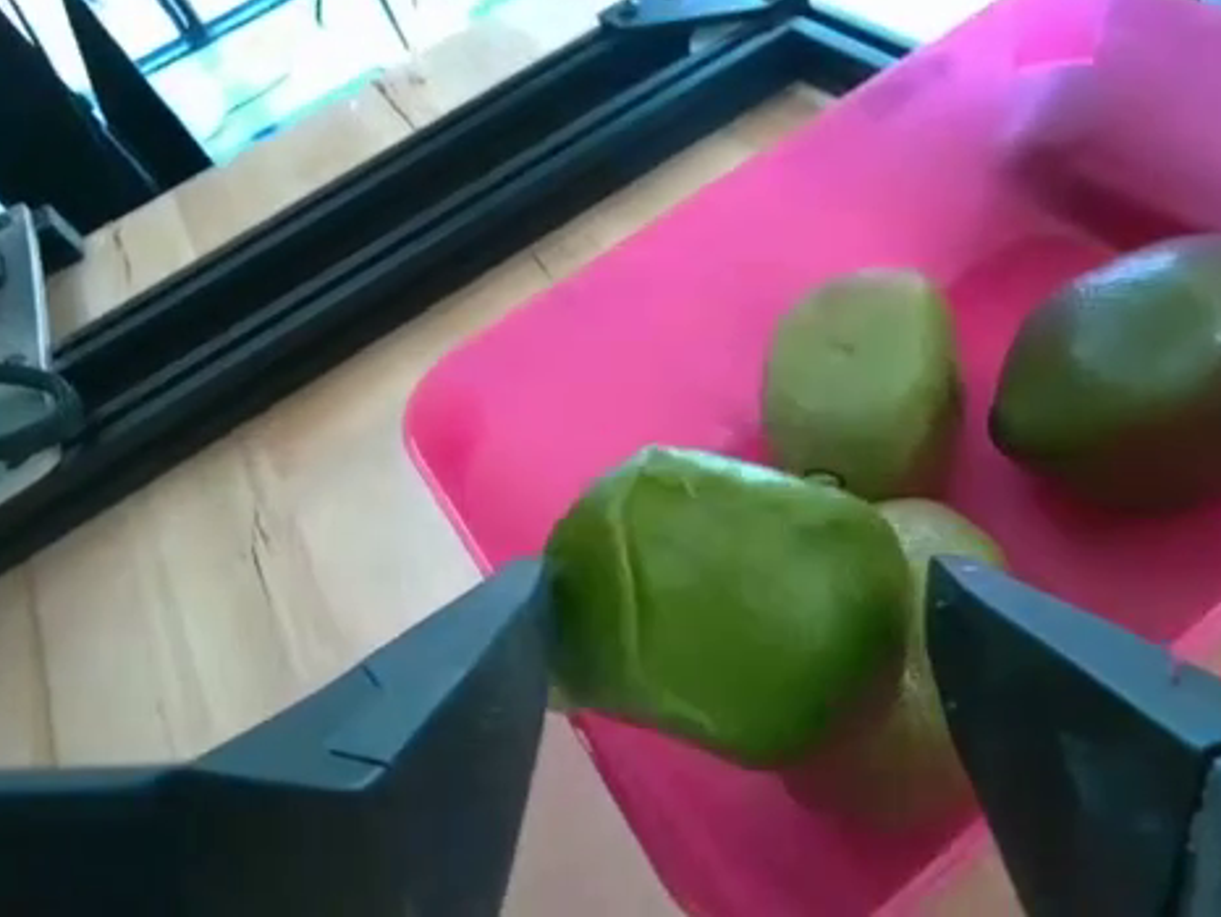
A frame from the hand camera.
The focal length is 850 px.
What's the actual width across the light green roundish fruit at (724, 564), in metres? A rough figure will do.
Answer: About 0.05 metres.
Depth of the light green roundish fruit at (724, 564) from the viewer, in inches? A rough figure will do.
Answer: About 4 inches.
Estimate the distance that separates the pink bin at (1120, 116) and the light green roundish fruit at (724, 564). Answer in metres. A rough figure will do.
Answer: About 0.17 metres.
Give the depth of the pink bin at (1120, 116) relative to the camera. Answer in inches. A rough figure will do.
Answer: About 8 inches.
